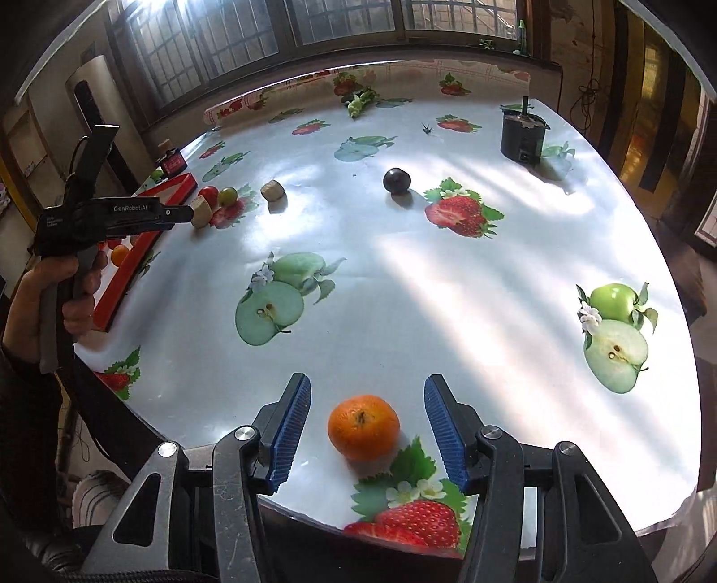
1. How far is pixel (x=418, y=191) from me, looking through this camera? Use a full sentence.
From the lens, pixel (x=418, y=191) is about 26.1 centimeters away.
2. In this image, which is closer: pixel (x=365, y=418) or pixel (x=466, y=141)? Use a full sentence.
Of pixel (x=365, y=418) and pixel (x=466, y=141), the camera is closer to pixel (x=365, y=418).
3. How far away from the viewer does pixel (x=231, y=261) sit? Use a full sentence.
The camera depth at pixel (x=231, y=261) is 24.7 centimeters.
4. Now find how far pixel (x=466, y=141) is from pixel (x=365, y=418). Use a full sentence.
The vector from pixel (x=365, y=418) to pixel (x=466, y=141) has a length of 38.1 centimeters.
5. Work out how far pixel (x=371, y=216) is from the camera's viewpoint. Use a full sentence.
The distance between the camera and pixel (x=371, y=216) comes out to 24.9 centimeters.
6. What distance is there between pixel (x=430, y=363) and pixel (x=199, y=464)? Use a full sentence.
Taking depth into account, pixel (x=430, y=363) and pixel (x=199, y=464) are 13.6 centimeters apart.
